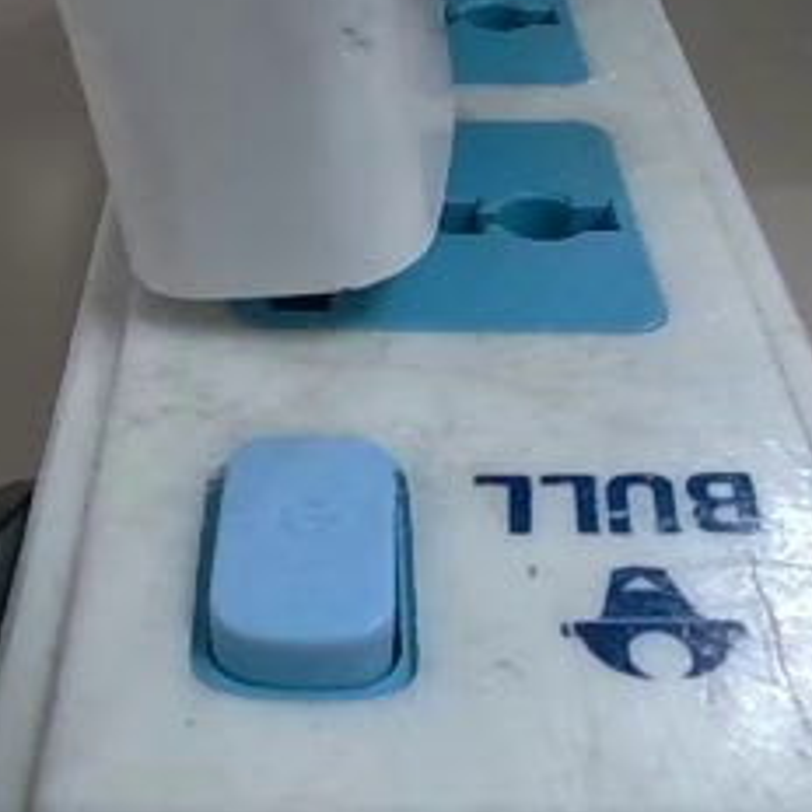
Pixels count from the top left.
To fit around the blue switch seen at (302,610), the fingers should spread 1cm.
